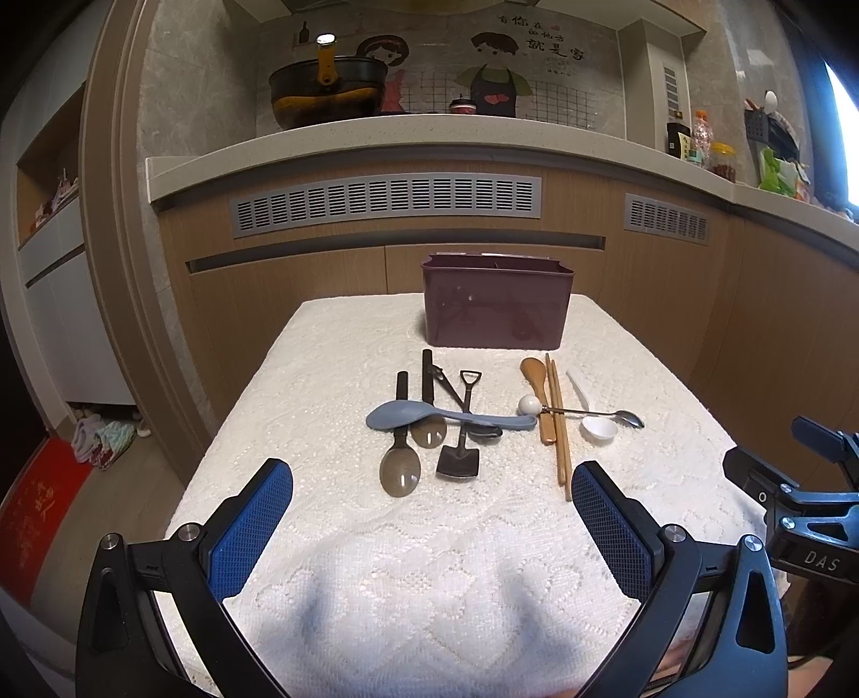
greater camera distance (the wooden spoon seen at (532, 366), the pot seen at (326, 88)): pot
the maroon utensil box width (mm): 177
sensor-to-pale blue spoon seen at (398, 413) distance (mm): 288
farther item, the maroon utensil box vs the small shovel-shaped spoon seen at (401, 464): maroon utensil box
